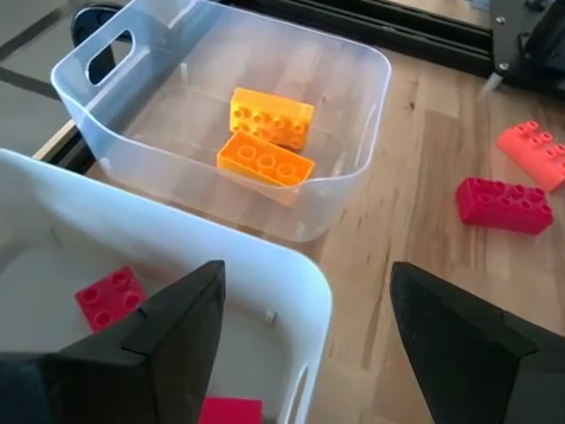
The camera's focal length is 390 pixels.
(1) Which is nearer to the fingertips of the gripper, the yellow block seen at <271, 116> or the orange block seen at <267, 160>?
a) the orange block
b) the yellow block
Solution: a) the orange block
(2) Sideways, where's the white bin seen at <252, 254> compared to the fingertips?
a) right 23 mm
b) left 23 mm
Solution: b) left 23 mm
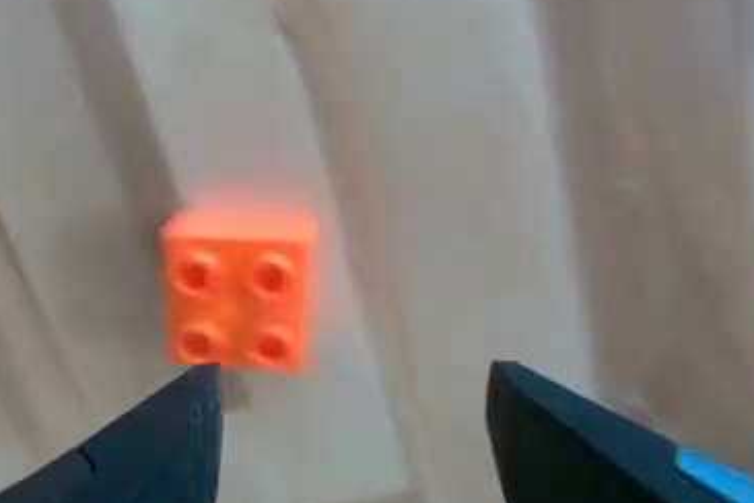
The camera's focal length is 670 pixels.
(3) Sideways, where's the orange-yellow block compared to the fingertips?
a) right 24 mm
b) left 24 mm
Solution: b) left 24 mm
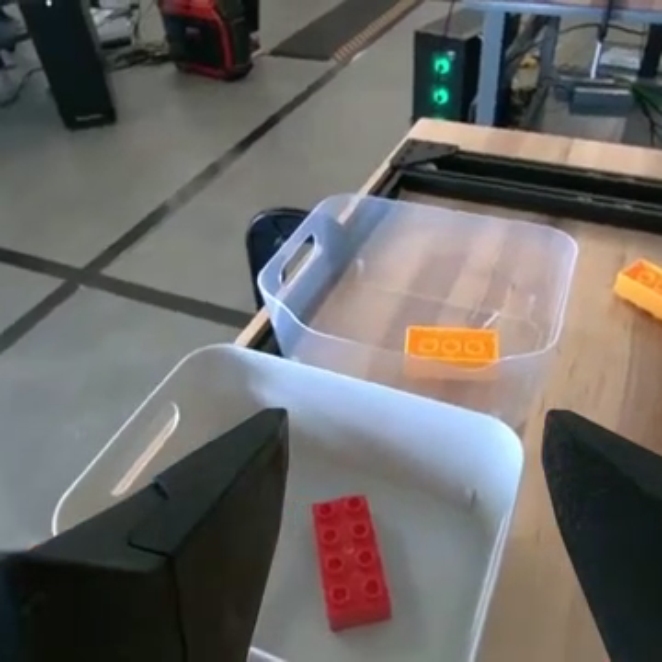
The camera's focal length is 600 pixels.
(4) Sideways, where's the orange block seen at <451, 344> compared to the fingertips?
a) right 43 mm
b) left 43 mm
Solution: a) right 43 mm
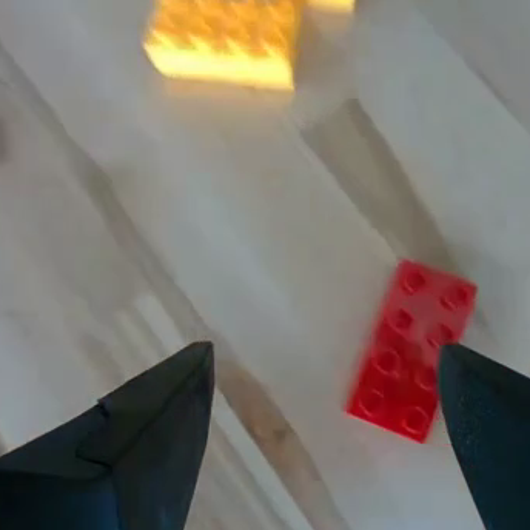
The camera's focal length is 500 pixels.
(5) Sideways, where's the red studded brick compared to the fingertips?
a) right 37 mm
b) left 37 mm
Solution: a) right 37 mm
